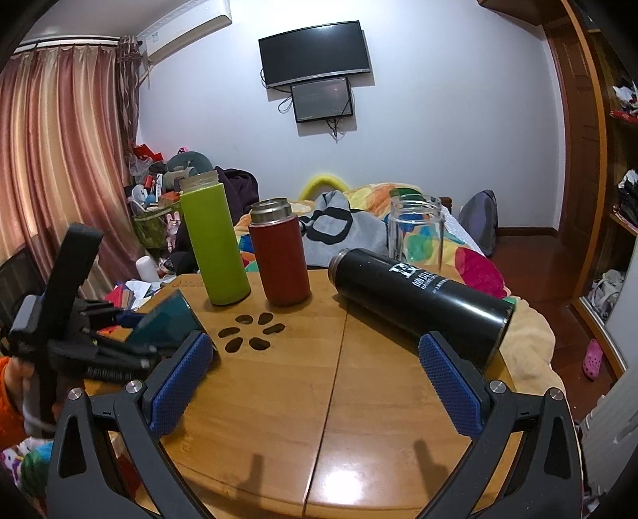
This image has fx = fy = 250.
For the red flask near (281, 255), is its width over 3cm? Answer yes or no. yes
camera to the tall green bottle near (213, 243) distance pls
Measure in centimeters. 30.2cm
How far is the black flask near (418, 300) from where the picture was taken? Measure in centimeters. 19.7cm
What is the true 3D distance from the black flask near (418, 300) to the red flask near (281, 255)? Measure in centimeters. 16.0cm
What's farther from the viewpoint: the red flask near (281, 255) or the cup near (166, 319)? the red flask
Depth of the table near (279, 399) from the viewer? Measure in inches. 7.1in
